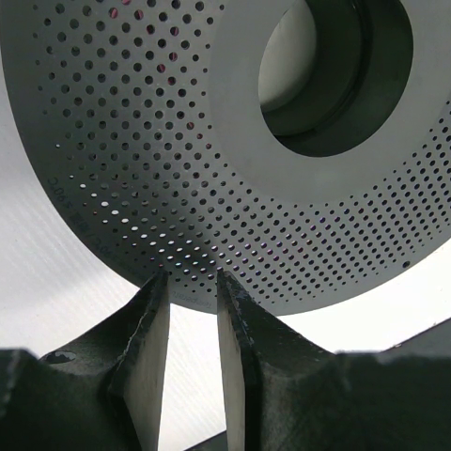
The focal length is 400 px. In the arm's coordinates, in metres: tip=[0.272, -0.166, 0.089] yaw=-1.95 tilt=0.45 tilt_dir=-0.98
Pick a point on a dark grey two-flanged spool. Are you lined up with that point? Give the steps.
Dark grey two-flanged spool: at (181, 193)
Where the gripper would land: (189, 270)
Offset right in the picture: about -0.003 m
Offset up in the picture: about 0.034 m
Picture right, in the arm's axes = (cos(yaw), sin(yaw)) = (cos(-1.95), sin(-1.95)) = (-0.370, -0.929)
Picture up, in the arm's axes = (-sin(yaw), cos(yaw)) = (0.929, -0.370)
Move = offset right * picture right + offset up * picture up = -0.003 * (-0.370, -0.929) + 0.034 * (0.929, -0.370) = (0.033, -0.010) m
Goal = tip + move = (0.272, -0.166) + (0.033, -0.010) = (0.305, -0.176) m
Distance to move = sqrt(0.033^2 + (-0.010)^2) = 0.034 m
Lined up (within 0.02 m)? 0.034 >= 0.02, so no
